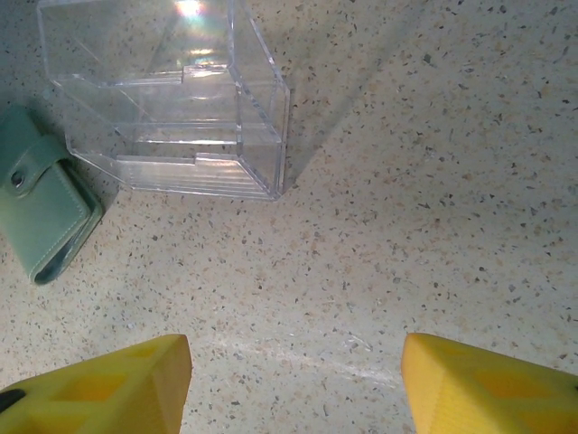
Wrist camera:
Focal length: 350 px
| forward distance from fingertips along the gripper's axis to the card holder near 44,212 | 14.5 centimetres |
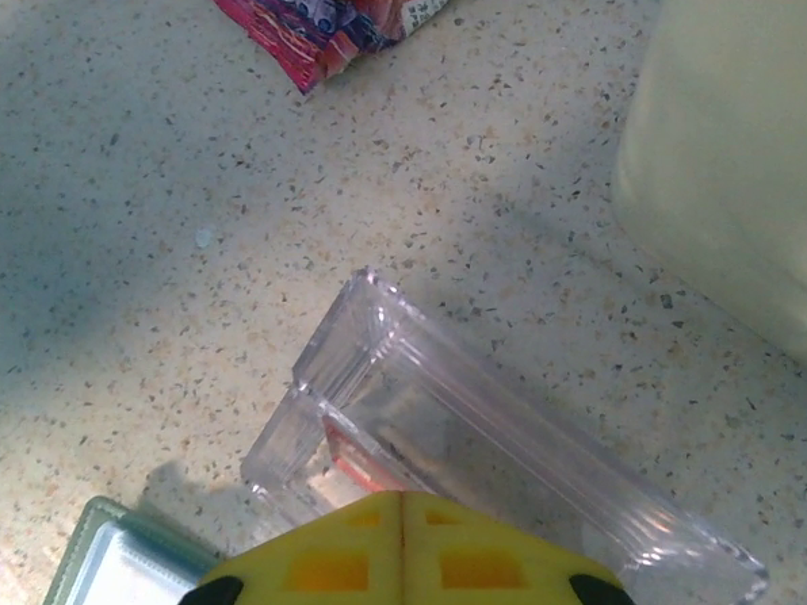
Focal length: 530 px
| forward distance from fingertips along the gripper's axis to the purple-red snack packet near 333,23 | 12.6 centimetres |
